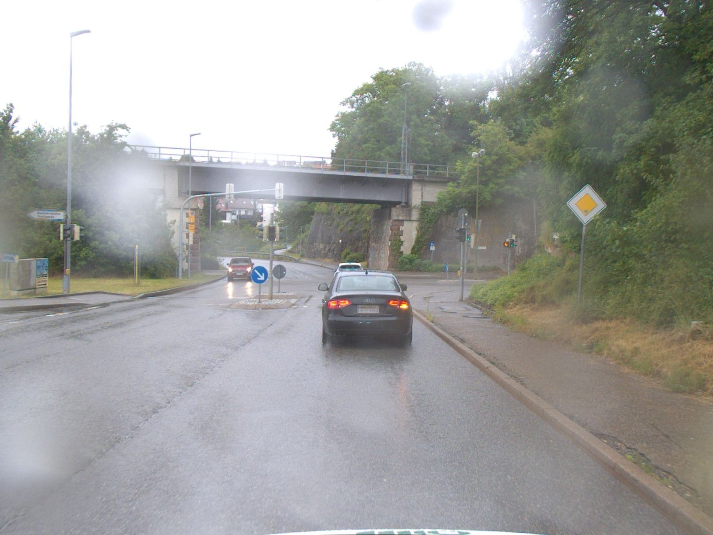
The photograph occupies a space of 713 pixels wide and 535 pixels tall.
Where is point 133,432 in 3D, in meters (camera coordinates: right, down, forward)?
(-2.02, 1.42, 6.58)

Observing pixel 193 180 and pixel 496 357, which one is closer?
pixel 496 357

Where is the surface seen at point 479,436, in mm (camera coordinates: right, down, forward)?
(1164, 1523, 6808)

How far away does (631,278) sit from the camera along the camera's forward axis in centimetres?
1357

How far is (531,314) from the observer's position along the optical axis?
18.6 metres

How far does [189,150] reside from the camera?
59.6 meters

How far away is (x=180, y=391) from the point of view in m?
8.83

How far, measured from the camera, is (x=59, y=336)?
15231mm

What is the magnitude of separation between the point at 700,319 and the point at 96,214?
43607 mm

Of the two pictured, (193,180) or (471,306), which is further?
(193,180)

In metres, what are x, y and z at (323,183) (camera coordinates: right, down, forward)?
(-2.91, -7.09, 63.64)

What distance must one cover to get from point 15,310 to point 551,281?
53.5 ft

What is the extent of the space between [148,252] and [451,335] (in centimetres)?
3591

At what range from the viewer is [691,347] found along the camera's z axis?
1030 centimetres

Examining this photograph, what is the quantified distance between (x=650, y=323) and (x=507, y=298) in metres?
9.35

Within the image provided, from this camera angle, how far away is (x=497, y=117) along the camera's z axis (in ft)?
71.6

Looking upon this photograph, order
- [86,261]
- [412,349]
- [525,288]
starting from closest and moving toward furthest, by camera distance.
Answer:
[412,349] < [525,288] < [86,261]

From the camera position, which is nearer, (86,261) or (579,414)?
(579,414)

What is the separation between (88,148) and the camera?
1894 inches

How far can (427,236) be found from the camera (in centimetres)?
6369

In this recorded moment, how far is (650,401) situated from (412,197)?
56740 millimetres

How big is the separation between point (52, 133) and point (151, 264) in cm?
1315

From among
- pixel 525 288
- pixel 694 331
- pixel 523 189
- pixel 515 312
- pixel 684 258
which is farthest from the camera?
pixel 523 189
